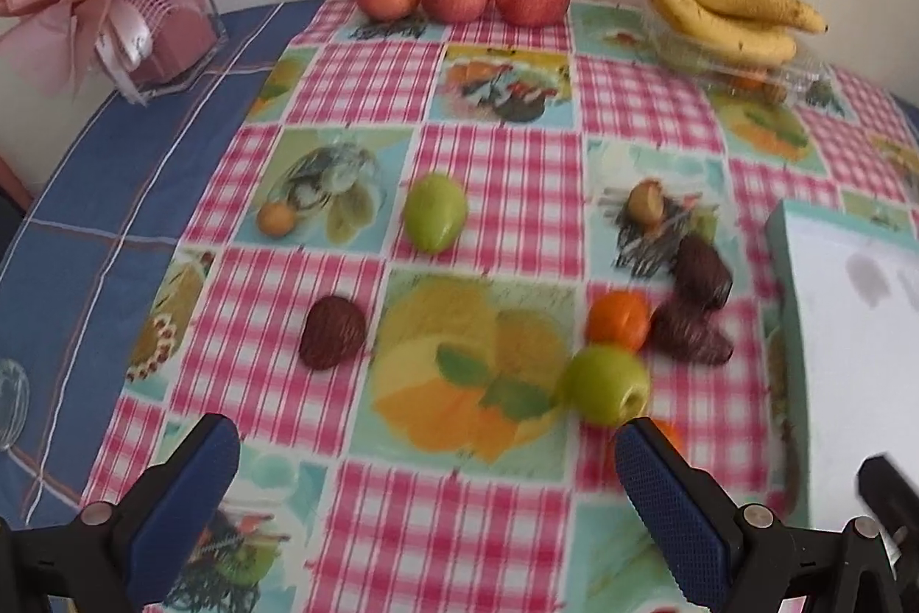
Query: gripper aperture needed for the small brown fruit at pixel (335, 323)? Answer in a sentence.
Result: The real width of the small brown fruit at pixel (335, 323) is roughly 3.4 cm.
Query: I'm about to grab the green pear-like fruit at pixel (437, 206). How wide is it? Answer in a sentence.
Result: The real width of the green pear-like fruit at pixel (437, 206) is roughly 3.7 cm.
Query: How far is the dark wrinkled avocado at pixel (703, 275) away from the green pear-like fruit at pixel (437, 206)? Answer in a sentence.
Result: distance from the dark wrinkled avocado at pixel (703, 275) to the green pear-like fruit at pixel (437, 206) is roughly 16.0 cm
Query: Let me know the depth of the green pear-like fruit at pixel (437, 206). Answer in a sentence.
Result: In camera coordinates, the green pear-like fruit at pixel (437, 206) has a depth of 25.9 cm.
